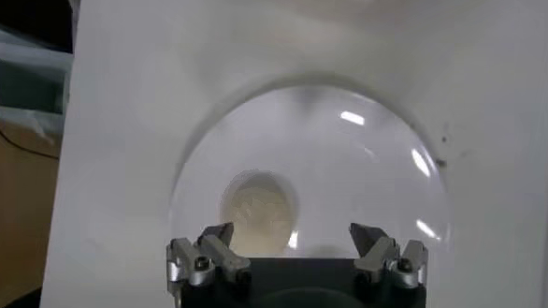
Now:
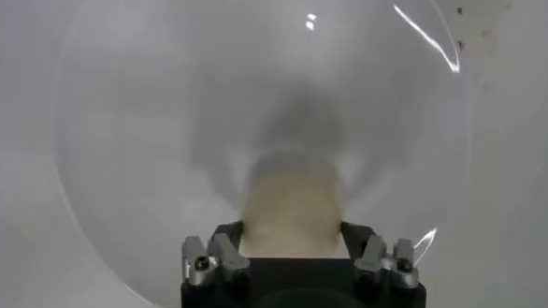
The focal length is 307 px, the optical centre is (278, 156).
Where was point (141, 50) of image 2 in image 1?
[224, 177]
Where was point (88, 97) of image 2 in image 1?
[190, 212]
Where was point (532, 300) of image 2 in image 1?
out of view
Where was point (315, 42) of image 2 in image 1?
[340, 168]
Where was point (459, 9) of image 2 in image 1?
[444, 139]
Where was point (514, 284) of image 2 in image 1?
out of view
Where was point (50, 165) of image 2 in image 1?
[160, 252]
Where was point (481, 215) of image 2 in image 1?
[461, 288]
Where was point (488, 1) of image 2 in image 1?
[465, 132]
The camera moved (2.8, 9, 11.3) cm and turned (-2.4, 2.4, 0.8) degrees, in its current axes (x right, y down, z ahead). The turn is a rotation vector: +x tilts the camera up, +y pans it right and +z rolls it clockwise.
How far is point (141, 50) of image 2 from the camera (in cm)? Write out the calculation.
Match in image 1: (224, 177)
Lens distortion: small
With the camera's turn undone = (224, 177) rotated by (2.4, -2.4, -0.8) degrees = (211, 165)
Shift in y = 165 - 50 = 115 px
Pixels from centre = 165 - 156 = 9 px
Depth = (focal length * move down - pixels from centre * move ahead) / shift = (307 * 9 - 9 * 11.3) / 115 = (2763 - 101.7) / 115 = 2661.3 / 115 = 23.1 cm
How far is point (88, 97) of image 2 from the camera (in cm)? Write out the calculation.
Match in image 1: (190, 212)
Lens distortion: small
With the camera's turn undone = (190, 212) rotated by (2.4, -2.4, -0.8) degrees = (177, 201)
Shift in y = 201 - 97 = 104 px
Pixels from centre = 201 - 156 = 45 px
Depth = (focal length * move down - pixels from centre * move ahead) / shift = (307 * 9 - 45 * 11.3) / 104 = (2763 - 508.5) / 104 = 2254.5 / 104 = 21.7 cm
